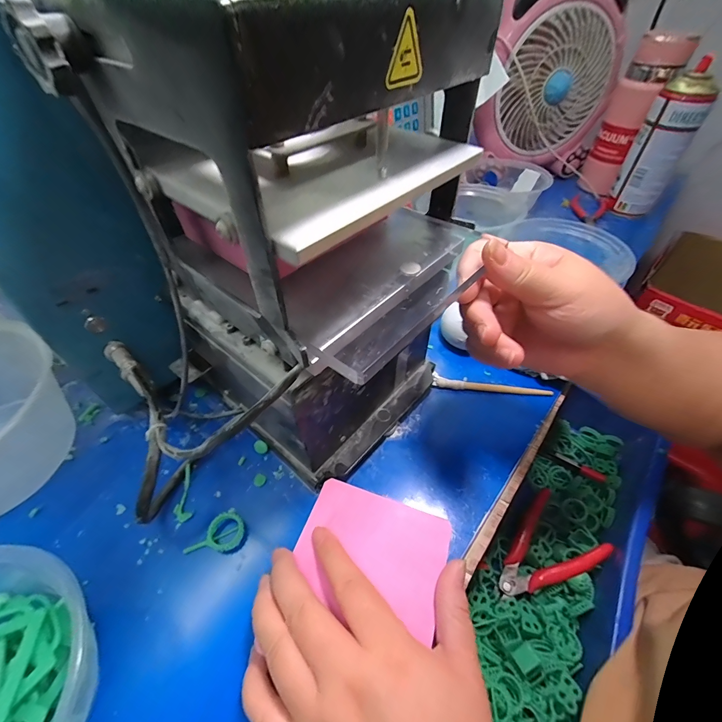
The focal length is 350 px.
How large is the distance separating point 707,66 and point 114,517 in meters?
0.781

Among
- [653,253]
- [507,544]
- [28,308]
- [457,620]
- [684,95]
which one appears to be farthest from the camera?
[653,253]

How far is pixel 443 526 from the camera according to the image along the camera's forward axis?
229 mm

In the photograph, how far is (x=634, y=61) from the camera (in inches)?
19.11

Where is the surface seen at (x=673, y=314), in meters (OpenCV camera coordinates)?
(0.497, -0.073, 0.552)

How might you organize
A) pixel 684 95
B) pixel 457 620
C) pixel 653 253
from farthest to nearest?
pixel 653 253
pixel 684 95
pixel 457 620

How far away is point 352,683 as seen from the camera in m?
0.160

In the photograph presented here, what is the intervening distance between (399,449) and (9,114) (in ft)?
1.000

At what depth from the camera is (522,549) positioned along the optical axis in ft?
1.144

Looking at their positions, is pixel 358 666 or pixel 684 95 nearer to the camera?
pixel 358 666

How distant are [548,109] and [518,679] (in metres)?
0.737

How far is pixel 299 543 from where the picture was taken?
0.225m

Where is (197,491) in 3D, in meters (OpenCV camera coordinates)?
(-0.126, 0.100, 0.267)

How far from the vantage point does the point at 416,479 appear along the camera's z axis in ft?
0.897

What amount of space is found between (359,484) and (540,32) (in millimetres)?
643

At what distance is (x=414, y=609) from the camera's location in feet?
0.661

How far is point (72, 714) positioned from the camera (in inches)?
6.77

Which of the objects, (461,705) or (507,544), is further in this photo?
(507,544)

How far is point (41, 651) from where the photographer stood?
18.3cm

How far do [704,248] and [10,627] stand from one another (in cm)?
102.8

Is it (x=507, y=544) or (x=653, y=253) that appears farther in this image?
(x=653, y=253)

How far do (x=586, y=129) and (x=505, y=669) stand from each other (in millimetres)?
757

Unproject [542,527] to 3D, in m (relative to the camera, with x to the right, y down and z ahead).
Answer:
(0.201, 0.185, 0.385)
